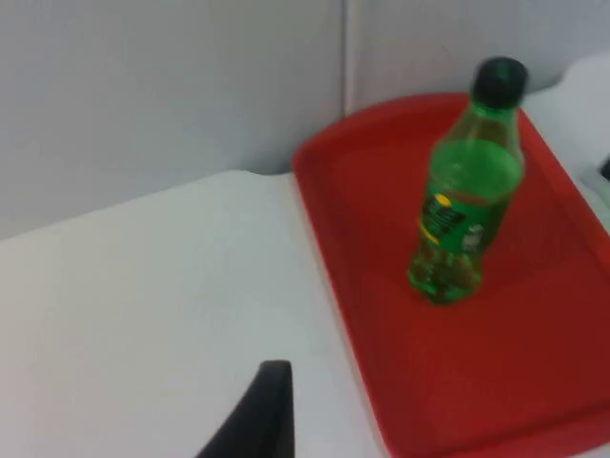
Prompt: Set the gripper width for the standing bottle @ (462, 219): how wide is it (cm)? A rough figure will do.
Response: The standing bottle @ (462, 219) is approximately 6 cm in width.

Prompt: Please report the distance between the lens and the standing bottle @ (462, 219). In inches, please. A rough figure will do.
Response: From the viewpoint of this photo, the standing bottle @ (462, 219) is 16 in away.

